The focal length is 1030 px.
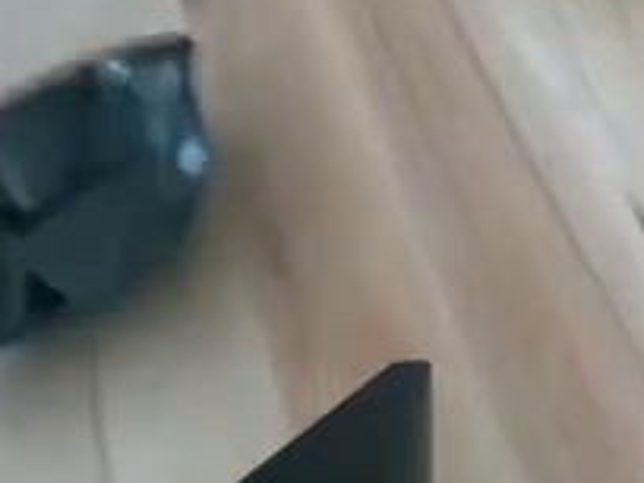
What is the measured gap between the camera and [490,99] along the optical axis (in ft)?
0.88

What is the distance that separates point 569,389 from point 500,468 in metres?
0.02

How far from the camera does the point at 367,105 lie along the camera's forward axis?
282mm

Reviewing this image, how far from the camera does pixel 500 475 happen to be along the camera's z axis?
0.688ft

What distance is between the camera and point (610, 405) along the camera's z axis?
8.19 inches

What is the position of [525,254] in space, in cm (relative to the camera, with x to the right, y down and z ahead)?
(4.8, 0.3, 23.7)

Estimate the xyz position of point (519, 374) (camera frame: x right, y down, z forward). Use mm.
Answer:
(43, 29, 221)

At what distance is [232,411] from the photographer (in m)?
0.24

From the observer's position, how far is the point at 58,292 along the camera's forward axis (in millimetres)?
258

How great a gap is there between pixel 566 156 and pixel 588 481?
0.274 feet

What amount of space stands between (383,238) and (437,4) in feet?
0.26

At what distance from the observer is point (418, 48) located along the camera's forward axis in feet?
0.94

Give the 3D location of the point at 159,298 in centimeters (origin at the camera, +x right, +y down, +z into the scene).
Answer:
(-4.0, 1.4, 27.2)

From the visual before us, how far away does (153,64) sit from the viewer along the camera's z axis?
0.872 feet

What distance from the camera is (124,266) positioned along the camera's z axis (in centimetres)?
26.0

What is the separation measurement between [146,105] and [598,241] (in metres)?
0.12
